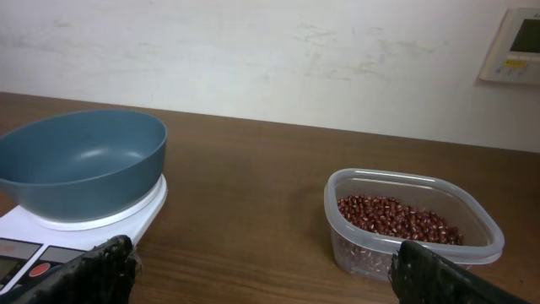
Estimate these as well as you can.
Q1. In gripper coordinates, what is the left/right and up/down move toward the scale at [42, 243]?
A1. You'd move 22.5 cm left and 12.5 cm down.

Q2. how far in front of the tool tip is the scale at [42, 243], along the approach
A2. Roughly 13.4 cm ahead of the tips.

